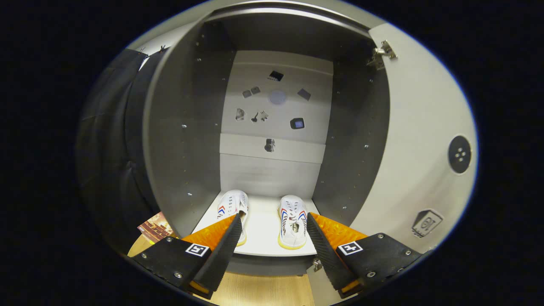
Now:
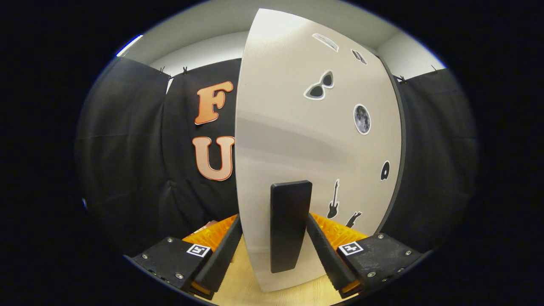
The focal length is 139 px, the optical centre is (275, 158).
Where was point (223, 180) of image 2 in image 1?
hidden
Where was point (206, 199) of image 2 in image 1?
hidden
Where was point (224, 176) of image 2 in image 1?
hidden
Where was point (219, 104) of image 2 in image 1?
hidden
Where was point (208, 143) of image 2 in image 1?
hidden
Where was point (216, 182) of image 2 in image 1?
hidden
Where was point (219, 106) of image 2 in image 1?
hidden
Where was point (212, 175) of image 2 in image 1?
hidden
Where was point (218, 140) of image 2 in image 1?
hidden
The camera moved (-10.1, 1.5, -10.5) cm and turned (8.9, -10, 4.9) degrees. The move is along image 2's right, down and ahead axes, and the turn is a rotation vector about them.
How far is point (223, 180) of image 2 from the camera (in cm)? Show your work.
Same point in image 1: hidden, so can't triangulate
Depth by eye ~ 72.5 cm
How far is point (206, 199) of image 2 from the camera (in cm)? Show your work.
Same point in image 1: hidden, so can't triangulate
Depth by eye ~ 75.2 cm
